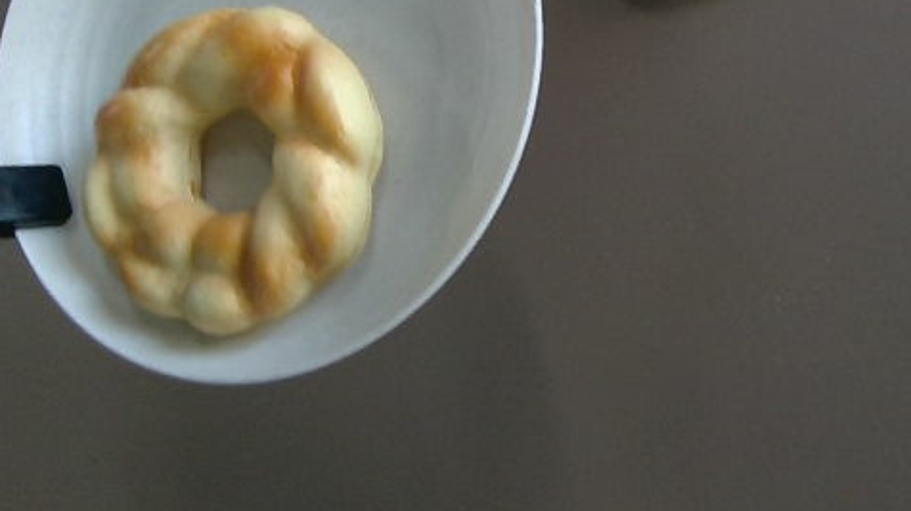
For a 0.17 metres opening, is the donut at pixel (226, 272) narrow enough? yes
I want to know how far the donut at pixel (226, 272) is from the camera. roughly 0.205 metres
